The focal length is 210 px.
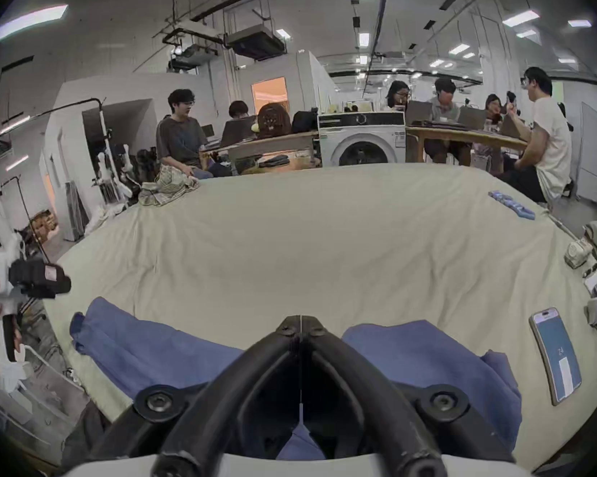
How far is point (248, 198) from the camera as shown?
2.372ft

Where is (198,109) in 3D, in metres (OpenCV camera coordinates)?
(-2.885, -3.646, 4.648)

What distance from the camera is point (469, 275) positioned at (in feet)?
0.84

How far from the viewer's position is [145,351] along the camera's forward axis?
0.701 ft

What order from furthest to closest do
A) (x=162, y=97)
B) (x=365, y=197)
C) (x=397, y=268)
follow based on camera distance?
(x=162, y=97)
(x=365, y=197)
(x=397, y=268)

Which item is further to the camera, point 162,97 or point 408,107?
point 162,97

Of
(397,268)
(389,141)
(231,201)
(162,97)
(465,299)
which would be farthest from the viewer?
(162,97)

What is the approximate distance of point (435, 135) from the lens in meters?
1.03

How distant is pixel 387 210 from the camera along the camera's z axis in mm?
485

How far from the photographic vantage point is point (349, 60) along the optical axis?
214.45 inches

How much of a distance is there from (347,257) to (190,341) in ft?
0.94

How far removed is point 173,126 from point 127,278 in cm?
163.3

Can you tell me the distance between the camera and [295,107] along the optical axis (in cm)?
534.2

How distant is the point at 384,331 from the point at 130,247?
0.70 metres

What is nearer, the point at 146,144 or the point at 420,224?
the point at 420,224

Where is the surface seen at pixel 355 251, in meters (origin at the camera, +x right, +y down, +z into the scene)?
(0.105, 0.025, 0.368)

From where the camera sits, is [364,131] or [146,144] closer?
[364,131]

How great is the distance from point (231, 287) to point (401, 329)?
0.869 ft

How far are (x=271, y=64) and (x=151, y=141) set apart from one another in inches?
161.46

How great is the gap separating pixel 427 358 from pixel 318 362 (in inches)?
7.05

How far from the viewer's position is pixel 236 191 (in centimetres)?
82.5

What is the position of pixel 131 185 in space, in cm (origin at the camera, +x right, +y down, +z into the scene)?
(-250.1, -76.0, 234.5)

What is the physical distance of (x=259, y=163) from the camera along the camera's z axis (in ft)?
6.96
